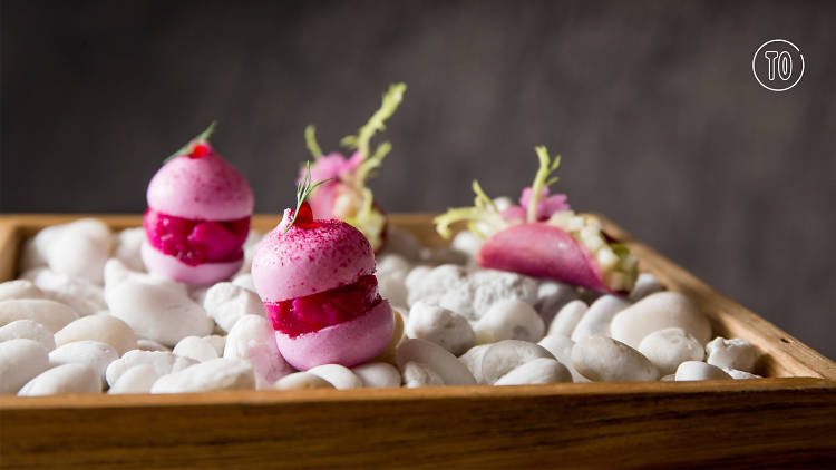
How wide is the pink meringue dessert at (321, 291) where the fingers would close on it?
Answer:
Probably around 32 millimetres.
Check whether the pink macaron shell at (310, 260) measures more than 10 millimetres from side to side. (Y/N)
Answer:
Y
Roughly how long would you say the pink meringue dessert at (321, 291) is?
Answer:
About 46 millimetres.
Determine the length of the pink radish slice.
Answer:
Around 51 millimetres long.
